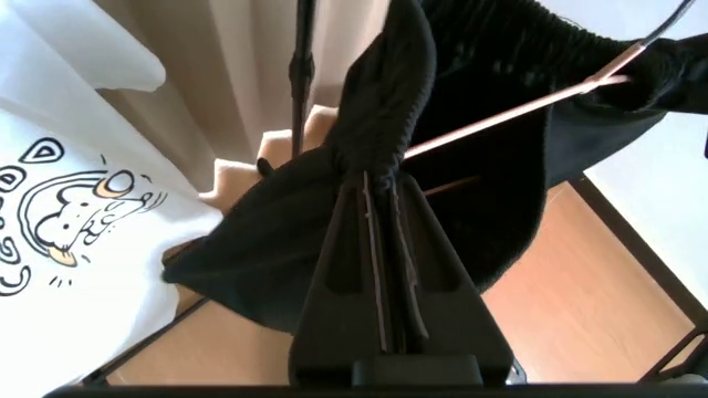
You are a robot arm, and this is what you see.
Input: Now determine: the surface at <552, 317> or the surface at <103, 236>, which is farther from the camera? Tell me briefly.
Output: the surface at <552, 317>
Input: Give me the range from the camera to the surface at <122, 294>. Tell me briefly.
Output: Looks like 57.3 centimeters.
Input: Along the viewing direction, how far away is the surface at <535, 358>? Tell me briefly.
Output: It's about 127.7 centimeters away.
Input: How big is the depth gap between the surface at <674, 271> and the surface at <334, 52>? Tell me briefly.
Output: 29.2 centimeters behind.
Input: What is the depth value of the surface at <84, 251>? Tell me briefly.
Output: 50.9 centimeters or so.
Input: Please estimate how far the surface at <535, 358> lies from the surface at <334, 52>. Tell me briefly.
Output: Roughly 123.4 centimeters.
